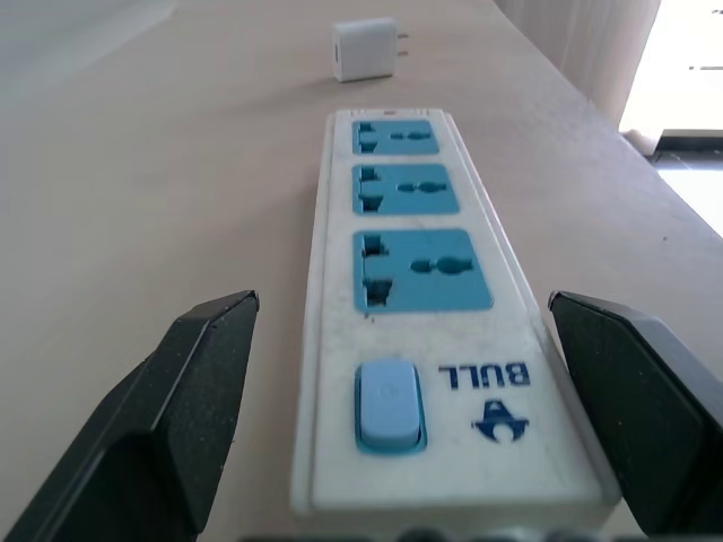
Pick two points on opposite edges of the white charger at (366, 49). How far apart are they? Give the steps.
Actual span ≈ 4.6 cm
Opposite edges: (332, 53), (396, 46)
Span in the image = sqrt((396 - 332)^2 + (53 - 46)^2) = 64 px
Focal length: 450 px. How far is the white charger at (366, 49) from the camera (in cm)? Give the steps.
Depth = focal length * actual span / span in the image = 450 * 4.6 / 64 = 32.3 cm
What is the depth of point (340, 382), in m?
0.086
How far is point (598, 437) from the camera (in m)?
0.081
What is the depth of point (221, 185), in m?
0.203
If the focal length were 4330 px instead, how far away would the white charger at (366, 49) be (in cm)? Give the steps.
Depth = focal length * actual span / span in the image = 4330 * 4.6 / 64 = 311.2 cm
